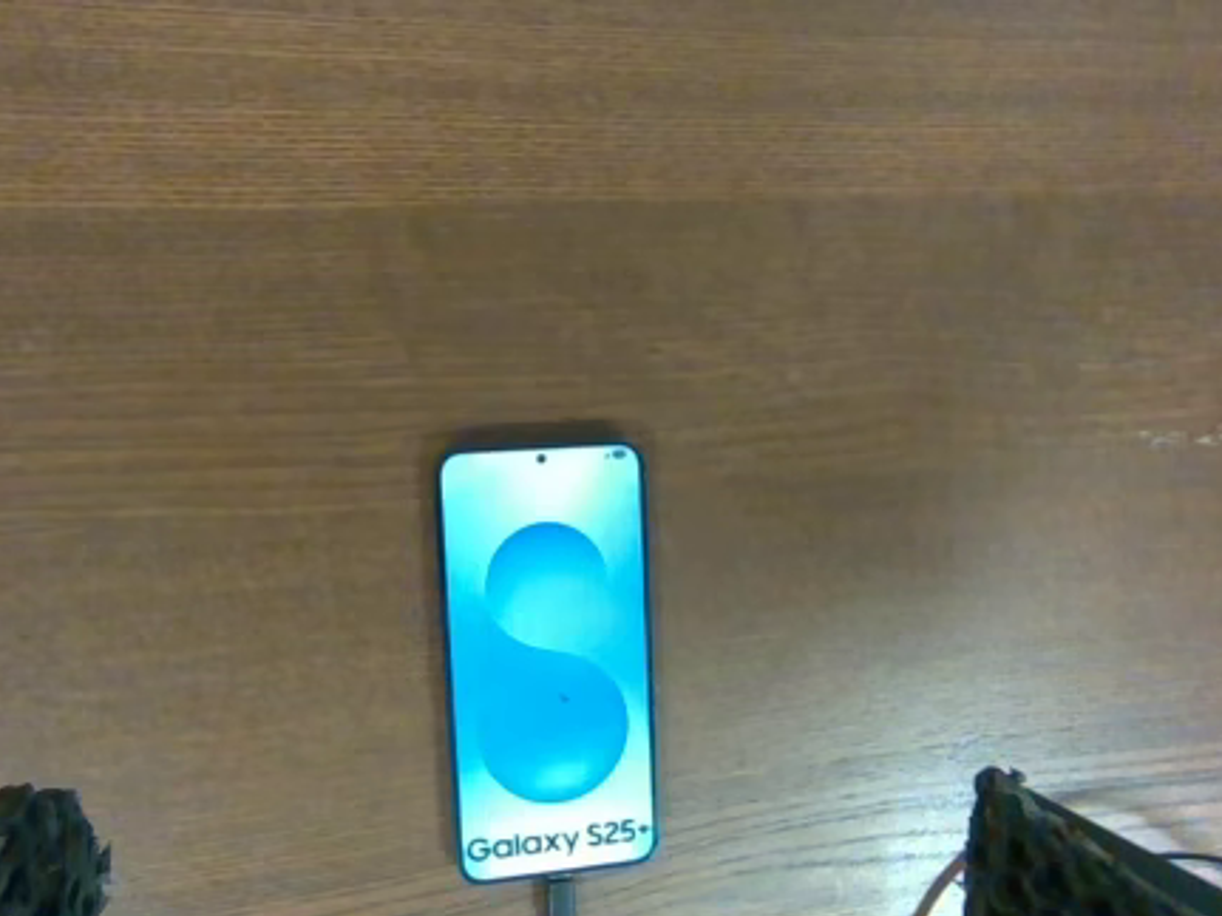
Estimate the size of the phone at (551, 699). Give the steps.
Real span ≈ 15.5 cm
Edges: (539, 449), (560, 871)
Apparent span = sqrt((560 - 539)^2 + (871 - 449)^2) = 423 px
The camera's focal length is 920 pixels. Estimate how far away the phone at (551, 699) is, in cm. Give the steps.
Depth = focal length * real span / apparent span = 920 * 15.5 / 423 = 33.7 cm
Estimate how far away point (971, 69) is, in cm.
35.9
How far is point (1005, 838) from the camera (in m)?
0.089
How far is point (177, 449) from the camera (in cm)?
31.1
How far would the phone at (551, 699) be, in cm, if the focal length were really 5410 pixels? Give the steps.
Depth = focal length * real span / apparent span = 5410 * 15.5 / 423 = 198.2 cm
